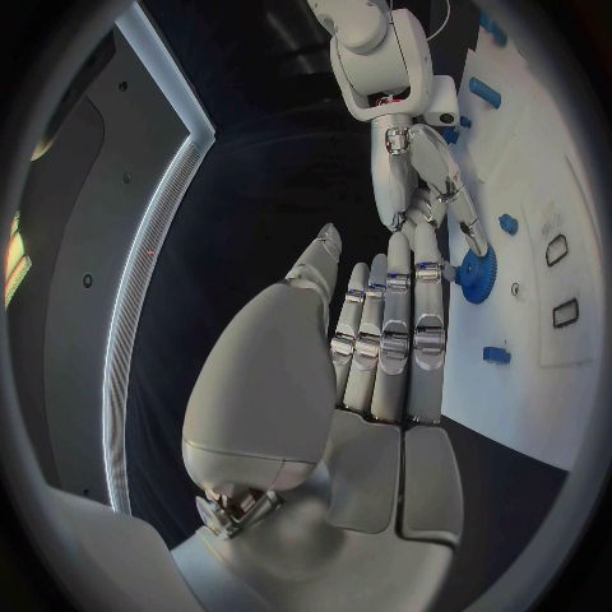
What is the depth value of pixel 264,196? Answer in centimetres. 77 centimetres
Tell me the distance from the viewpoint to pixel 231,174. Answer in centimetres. 92 centimetres
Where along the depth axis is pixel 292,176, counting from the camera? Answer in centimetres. 75 centimetres
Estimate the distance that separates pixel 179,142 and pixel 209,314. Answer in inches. 52 inches
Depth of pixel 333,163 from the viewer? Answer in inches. 28 inches
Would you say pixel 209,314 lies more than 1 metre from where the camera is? No
